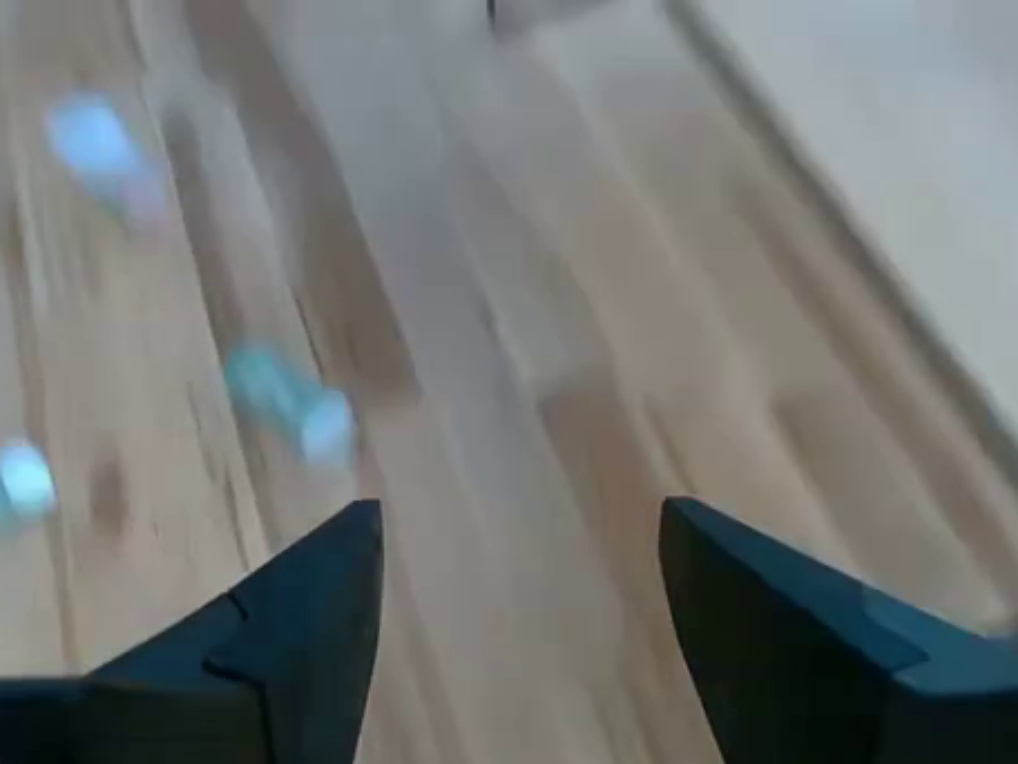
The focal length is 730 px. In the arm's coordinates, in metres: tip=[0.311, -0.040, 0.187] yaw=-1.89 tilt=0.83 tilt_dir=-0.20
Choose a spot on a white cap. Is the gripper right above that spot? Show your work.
White cap: pixel (27, 479)
Where the gripper would land: (556, 673)
Gap right in the picture ≈ -0.230 m
Gap up in the picture ≈ 0.081 m
Picture right, in the arm's axes = (cos(yaw), sin(yaw)) = (cos(-1.89), sin(-1.89)) = (-0.314, -0.949)
Picture up, in the arm's axes = (-sin(yaw), cos(yaw)) = (0.949, -0.314)
Move = gap right * picture right + gap up * picture up = -0.230 * (-0.314, -0.949) + 0.081 * (0.949, -0.314) = (0.149, 0.193) m
New position = tip + move = (0.311, -0.040) + (0.149, 0.193) = (0.460, 0.153) m
Length of the move = sqrt(0.149^2 + 0.193^2) = 0.244 m
Lined up (within 0.02 m)? 0.244 >= 0.02, so no
